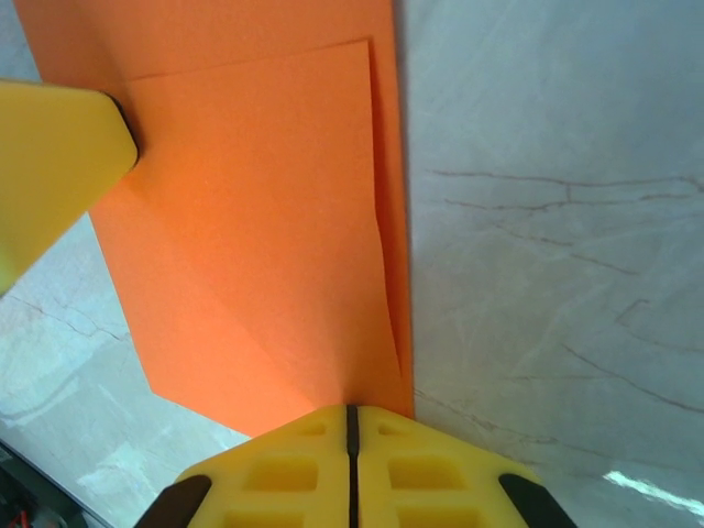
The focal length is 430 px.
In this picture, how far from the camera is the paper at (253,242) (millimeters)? 88 millimeters
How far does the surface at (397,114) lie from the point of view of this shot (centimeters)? 6.1 centimeters
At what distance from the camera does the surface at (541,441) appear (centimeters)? 7.2 centimeters
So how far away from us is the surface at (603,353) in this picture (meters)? 0.061 meters
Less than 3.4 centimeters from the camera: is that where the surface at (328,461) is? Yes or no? no
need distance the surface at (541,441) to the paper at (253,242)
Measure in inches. 2.5 inches
